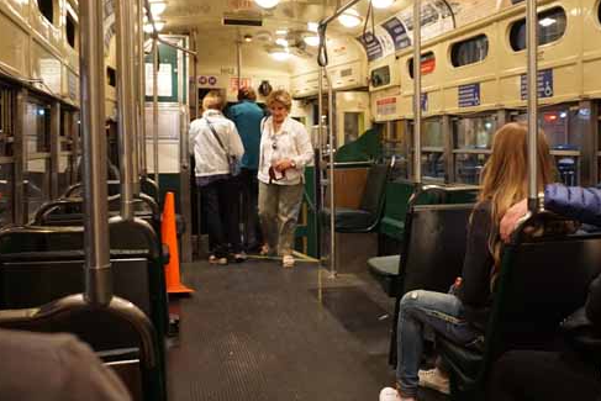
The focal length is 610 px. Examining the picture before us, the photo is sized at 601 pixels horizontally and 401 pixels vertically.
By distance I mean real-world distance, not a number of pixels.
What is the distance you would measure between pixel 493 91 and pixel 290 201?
7.48ft

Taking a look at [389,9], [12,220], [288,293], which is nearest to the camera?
[12,220]

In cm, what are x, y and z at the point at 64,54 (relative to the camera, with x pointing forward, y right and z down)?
(465, -175, -109)

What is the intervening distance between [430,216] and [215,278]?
3164 millimetres

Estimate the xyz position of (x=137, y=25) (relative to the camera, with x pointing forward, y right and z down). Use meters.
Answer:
(3.50, -0.92, -0.99)

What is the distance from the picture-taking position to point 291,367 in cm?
357

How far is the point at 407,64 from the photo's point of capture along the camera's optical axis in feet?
25.9

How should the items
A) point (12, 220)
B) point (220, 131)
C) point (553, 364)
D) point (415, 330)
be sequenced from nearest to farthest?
point (553, 364) < point (415, 330) < point (12, 220) < point (220, 131)

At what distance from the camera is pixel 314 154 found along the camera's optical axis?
6.27 meters

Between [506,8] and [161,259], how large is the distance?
4.67m

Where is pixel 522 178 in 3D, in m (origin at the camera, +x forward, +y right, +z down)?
(2.39, 0.89, -0.09)

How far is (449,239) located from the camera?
3.08 meters

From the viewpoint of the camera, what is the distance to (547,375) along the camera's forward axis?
185 centimetres

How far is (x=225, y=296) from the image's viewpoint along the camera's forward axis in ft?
16.9

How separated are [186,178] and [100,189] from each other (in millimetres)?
5316

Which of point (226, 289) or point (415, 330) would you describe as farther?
point (226, 289)

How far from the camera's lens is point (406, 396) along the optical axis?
2.87 meters

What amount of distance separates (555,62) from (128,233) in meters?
3.59

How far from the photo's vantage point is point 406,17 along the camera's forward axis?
25.4 ft

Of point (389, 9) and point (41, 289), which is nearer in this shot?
point (41, 289)

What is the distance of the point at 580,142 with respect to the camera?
460cm

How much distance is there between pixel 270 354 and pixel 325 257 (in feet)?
6.69

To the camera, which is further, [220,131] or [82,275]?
[220,131]
